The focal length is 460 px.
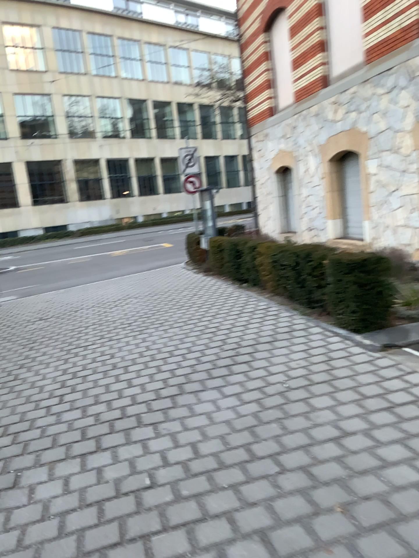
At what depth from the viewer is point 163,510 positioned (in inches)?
91.0

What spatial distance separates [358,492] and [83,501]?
1.43 m

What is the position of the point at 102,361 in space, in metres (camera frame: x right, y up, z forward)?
(-1.09, -0.92, 4.80)

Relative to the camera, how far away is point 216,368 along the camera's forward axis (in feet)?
13.9

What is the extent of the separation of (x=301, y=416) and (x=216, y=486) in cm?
90

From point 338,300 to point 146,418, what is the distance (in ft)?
7.64

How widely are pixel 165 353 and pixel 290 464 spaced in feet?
8.00

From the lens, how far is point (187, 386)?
392 cm

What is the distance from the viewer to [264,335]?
4988mm

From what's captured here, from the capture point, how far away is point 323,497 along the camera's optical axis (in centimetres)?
223

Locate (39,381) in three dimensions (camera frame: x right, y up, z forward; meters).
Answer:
(-1.62, -1.04, 4.46)

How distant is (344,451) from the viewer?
2.62 m

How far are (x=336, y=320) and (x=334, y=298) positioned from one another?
282mm

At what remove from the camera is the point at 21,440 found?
332cm

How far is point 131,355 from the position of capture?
16.1ft

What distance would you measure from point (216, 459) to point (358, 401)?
113cm

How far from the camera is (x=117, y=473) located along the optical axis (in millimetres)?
2729

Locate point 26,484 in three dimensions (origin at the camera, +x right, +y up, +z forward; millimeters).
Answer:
(-1082, -1254, 2756)
